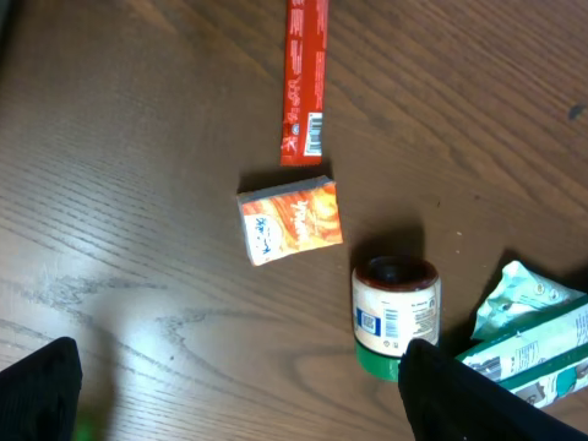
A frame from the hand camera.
Which side of the green lid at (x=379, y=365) is its far side from the gripper, left or right, as the camera sees it?
Answer: Right
If the arm jogs its gripper a bit to the right in the camera image, does that move it away from or toward the green lid?
Answer: Toward
